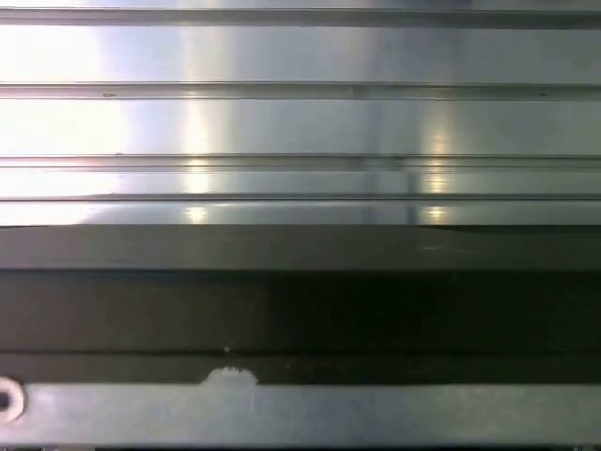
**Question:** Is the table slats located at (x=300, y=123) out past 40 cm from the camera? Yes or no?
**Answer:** No.

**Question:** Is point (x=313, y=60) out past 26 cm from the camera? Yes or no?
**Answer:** No.

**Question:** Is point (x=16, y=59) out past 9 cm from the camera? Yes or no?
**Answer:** Yes.

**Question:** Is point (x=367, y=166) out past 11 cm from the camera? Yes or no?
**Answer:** Yes.

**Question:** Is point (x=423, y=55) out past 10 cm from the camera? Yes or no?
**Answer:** Yes.

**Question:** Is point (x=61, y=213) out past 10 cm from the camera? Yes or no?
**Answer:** Yes.

